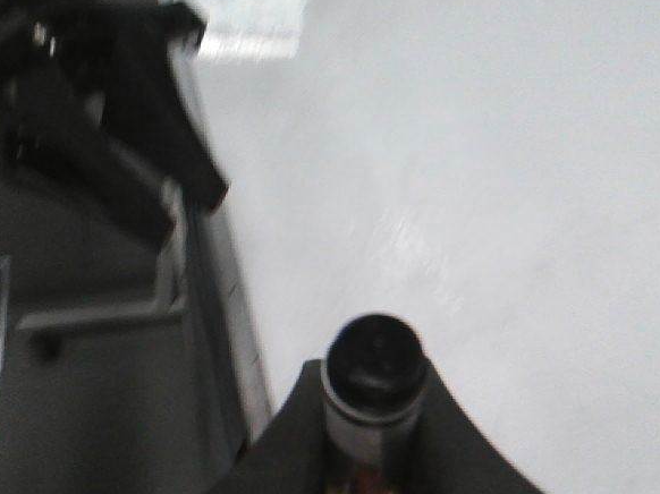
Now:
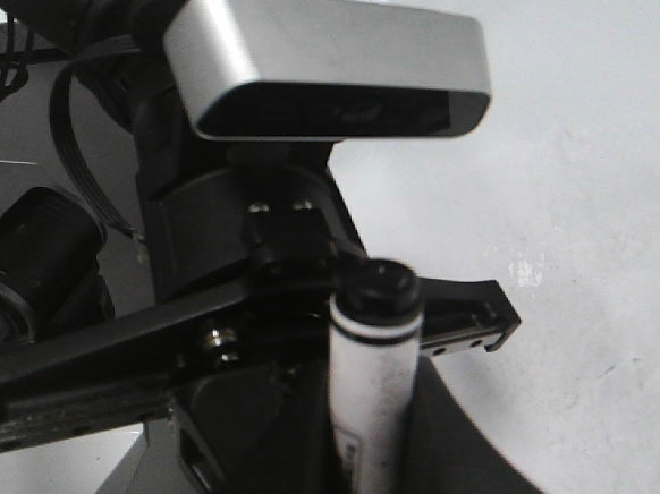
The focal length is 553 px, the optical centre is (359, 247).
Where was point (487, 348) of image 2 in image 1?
moved
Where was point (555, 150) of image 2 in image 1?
[403, 171]
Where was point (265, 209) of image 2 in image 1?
moved
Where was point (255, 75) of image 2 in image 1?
moved
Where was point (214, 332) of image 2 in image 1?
moved
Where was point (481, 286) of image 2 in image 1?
moved
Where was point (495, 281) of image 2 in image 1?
moved
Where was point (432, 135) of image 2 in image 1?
moved
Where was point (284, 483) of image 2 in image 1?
on the gripper
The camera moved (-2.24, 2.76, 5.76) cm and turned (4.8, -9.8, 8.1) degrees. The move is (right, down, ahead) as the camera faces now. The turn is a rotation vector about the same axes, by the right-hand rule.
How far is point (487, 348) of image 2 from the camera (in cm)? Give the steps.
In image 1: it moved, so can't triangulate
Depth by eye: about 20.7 cm
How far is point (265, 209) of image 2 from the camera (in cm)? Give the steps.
In image 1: it moved, so can't triangulate
Depth by eye: about 14.7 cm
